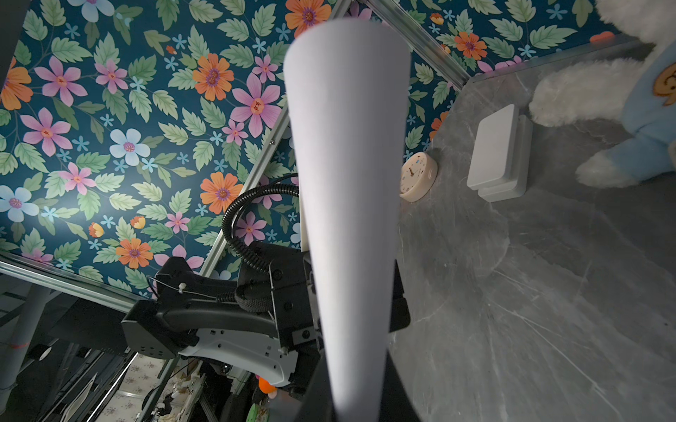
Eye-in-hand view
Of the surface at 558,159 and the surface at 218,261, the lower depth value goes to the surface at 558,159.
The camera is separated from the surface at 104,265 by 66.8 cm.
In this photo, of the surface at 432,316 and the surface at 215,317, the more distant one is the surface at 432,316.
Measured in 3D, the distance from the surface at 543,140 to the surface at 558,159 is 5.1 cm.
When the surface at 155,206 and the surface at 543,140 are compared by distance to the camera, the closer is the surface at 543,140.
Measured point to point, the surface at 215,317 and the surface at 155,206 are 52.7 cm apart.
